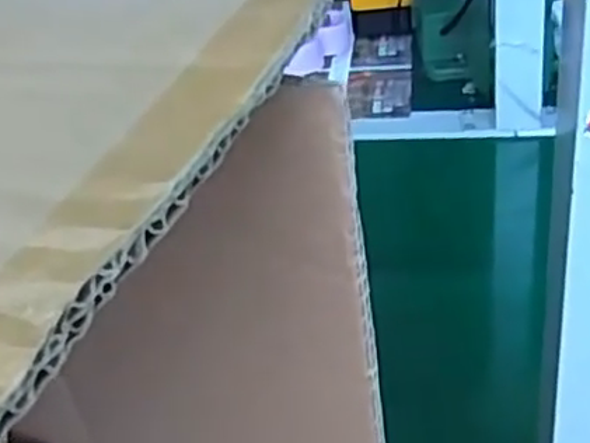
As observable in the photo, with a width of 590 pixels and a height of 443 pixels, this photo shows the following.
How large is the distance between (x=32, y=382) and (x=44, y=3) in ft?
0.445

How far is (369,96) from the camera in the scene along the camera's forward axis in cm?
83.9

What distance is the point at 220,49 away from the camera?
0.185 m

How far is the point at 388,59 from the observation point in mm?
926

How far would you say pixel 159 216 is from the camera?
14.9 centimetres

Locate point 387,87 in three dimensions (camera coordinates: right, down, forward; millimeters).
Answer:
(91, -132, 847)

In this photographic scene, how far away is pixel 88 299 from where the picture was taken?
135 millimetres

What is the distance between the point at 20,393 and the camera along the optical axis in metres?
0.124

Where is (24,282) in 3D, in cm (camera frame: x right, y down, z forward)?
(-4.1, 0.9, 14.0)

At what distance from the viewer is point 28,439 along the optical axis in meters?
0.430

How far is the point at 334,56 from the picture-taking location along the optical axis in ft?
2.981

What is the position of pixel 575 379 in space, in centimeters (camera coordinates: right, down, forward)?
(10.6, 5.9, 32.3)

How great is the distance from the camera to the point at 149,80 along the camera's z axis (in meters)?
0.180
